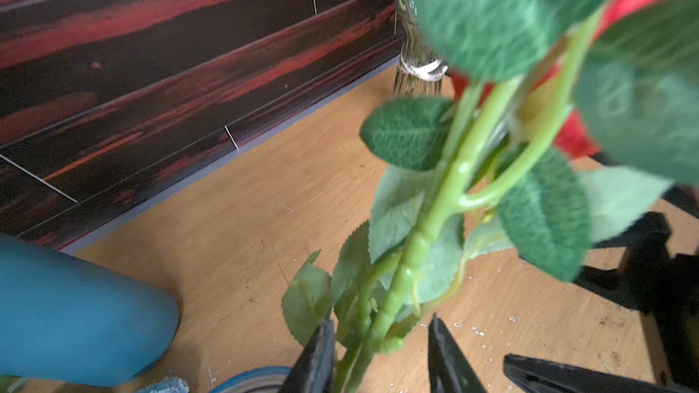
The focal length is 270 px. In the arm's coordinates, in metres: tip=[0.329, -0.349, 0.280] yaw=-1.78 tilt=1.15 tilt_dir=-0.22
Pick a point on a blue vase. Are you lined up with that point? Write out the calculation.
Blue vase: pixel (79, 324)
Going straight down, the gripper lands at: (372, 385)
Error right in the picture ≈ -0.255 m
Error up in the picture ≈ 0.035 m
Picture right, in the arm's axes = (cos(yaw), sin(yaw)) = (cos(-1.78), sin(-1.78)) = (-0.208, -0.978)
Picture up, in the arm's axes = (-sin(yaw), cos(yaw)) = (0.978, -0.208)
Move = error right · picture right + error up · picture up = -0.255 · (-0.208, -0.978) + 0.035 · (0.978, -0.208) = (0.087, 0.242) m
Goal = tip + move = (0.329, -0.349) + (0.087, 0.242) = (0.416, -0.107) m
Distance to move = √(0.087² + 0.242²) = 0.257 m
Lined up (within 0.02 m)? 0.257 ≥ 0.02, so no
